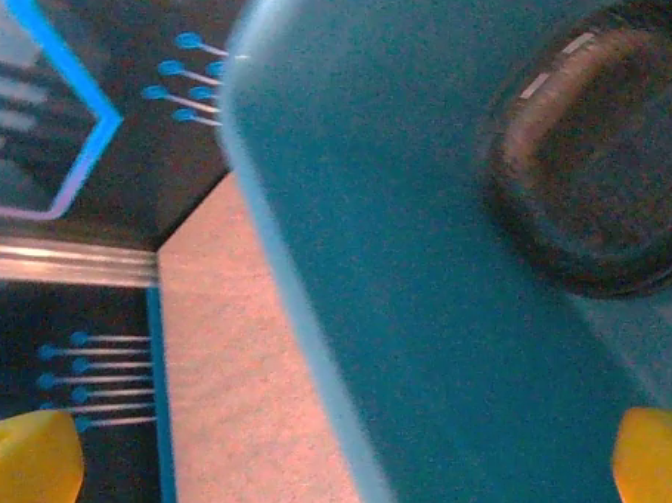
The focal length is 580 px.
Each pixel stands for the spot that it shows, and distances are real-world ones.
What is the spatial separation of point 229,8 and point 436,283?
0.323 m

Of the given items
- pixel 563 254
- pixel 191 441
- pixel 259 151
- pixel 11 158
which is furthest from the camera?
pixel 191 441

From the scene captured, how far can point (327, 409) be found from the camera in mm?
200

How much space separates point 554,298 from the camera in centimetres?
31.5

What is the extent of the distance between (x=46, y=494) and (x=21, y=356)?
711 millimetres

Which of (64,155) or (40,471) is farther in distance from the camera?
(64,155)

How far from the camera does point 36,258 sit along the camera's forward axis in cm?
74.3

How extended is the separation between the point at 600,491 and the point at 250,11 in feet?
0.853

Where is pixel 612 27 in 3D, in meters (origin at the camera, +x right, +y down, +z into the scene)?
(0.146, -0.118, 0.297)

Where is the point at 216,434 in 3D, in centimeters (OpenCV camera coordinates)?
(-12.8, 19.5, 62.5)

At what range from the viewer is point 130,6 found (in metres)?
0.449

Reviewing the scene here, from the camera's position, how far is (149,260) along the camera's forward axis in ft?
2.718

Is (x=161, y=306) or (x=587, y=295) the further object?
(x=161, y=306)

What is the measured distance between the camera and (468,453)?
20.1 cm

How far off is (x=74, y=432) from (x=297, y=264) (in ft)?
0.455

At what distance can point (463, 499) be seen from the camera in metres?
0.186

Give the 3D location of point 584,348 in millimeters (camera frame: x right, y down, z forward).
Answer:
(126, 49, 294)

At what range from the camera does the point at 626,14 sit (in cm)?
29.0

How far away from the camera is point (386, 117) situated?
0.332m

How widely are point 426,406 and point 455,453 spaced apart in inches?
0.73

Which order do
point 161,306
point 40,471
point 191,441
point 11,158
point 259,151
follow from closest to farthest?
point 40,471, point 259,151, point 11,158, point 191,441, point 161,306

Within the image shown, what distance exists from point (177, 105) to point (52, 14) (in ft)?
0.471

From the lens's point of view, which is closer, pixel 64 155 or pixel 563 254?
pixel 563 254
